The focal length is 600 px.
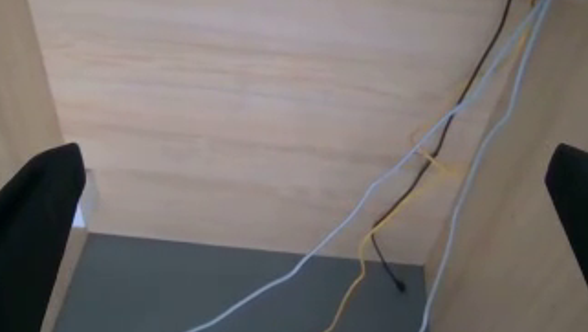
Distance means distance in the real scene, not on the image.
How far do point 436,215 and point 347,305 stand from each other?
0.875ft

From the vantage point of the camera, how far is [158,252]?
4.434 feet

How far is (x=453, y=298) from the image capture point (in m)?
1.152

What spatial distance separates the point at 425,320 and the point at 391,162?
362mm

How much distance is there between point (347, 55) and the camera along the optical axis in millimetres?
996

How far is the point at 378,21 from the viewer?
3.111ft

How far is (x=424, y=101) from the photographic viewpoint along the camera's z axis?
1.050 metres

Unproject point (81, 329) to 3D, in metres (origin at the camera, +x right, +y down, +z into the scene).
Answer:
(-0.430, 0.331, 1.220)

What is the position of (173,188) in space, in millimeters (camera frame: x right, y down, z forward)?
(-248, 47, 1251)

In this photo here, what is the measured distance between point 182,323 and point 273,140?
0.430 m

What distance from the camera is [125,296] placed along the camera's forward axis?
50.15 inches

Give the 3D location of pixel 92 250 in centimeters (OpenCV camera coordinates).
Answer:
(-44.4, 18.8, 133.8)

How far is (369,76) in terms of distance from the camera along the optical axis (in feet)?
3.358

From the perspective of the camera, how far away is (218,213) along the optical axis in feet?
4.269

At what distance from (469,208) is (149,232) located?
69.0 centimetres

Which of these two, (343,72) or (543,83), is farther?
(343,72)

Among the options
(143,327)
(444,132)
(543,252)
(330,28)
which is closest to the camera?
(543,252)

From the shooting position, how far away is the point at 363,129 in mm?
1105

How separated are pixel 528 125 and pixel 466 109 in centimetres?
15.5

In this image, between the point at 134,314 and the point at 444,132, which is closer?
the point at 444,132

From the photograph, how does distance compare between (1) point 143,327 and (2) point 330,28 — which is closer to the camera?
(2) point 330,28

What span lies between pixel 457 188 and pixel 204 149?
0.488 meters

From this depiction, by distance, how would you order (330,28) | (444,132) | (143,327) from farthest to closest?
(143,327), (444,132), (330,28)
